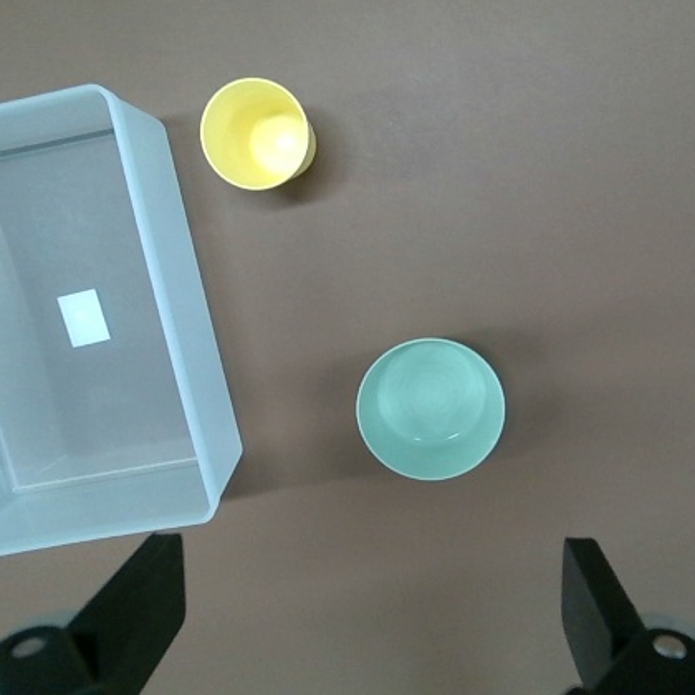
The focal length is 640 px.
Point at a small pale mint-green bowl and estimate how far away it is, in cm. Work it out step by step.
Location: (432, 396)
Opposite edges: (356, 408), (503, 408)
Size in the image = 503 - 356 = 147 px
Actual size ≈ 12.4 cm
Depth = focal length × actual size / size in the image = 640 × 12.4 / 147 = 54.0 cm
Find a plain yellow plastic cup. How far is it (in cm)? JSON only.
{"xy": [255, 131], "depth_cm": 52.1}
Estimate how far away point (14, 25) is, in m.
0.519
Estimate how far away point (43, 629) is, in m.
0.108
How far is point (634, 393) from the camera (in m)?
0.557
